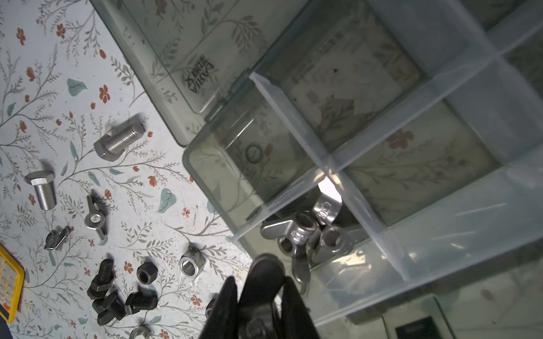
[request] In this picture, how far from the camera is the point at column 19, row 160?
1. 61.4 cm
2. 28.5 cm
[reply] 2.
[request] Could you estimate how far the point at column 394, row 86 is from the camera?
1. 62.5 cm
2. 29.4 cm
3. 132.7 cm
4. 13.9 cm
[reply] 4.
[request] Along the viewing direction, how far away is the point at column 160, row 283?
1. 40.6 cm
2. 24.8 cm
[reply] 2.
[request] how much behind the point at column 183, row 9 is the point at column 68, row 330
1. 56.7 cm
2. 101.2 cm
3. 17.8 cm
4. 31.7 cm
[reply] 3.
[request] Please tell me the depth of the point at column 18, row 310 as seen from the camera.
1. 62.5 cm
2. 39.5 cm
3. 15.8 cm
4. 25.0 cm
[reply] 2.
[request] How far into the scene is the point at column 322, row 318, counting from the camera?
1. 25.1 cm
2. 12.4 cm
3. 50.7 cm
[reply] 2.
